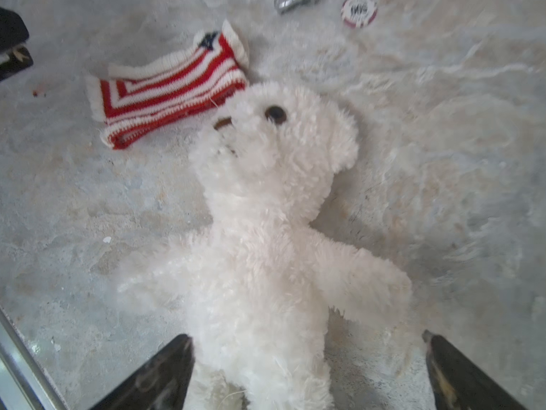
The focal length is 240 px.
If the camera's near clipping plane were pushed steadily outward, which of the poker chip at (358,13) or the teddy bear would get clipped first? The teddy bear
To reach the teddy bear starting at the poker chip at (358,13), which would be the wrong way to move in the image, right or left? Right
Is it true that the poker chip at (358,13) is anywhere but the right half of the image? No
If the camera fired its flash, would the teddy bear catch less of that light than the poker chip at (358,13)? No
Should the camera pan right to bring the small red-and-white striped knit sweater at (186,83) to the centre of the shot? No
